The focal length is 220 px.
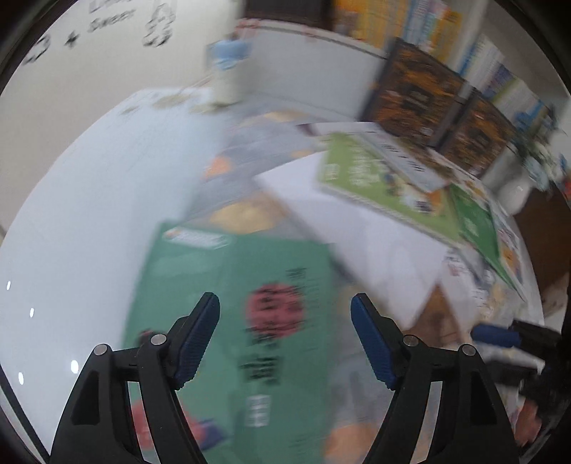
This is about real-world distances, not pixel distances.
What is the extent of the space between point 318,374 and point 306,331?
0.04 meters

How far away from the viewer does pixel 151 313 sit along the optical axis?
141mm

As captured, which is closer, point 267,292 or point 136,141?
point 267,292

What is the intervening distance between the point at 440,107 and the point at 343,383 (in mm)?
558

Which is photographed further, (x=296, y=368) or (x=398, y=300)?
(x=398, y=300)

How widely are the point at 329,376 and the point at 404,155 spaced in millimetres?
376

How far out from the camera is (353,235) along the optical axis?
0.21 m

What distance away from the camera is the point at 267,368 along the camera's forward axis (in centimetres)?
13.8

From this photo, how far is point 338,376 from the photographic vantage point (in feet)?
0.48

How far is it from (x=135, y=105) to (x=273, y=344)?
55.5 centimetres

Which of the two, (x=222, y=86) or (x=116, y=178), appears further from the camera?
(x=222, y=86)

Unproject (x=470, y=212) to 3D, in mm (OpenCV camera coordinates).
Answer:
(346, -48, 292)

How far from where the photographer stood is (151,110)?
34.2 cm

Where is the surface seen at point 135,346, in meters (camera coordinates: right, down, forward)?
(-0.111, 0.081, 0.124)

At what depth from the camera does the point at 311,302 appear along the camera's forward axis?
6.73 inches

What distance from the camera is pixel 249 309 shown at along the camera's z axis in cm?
16.0

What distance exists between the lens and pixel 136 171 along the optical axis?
0.24 meters
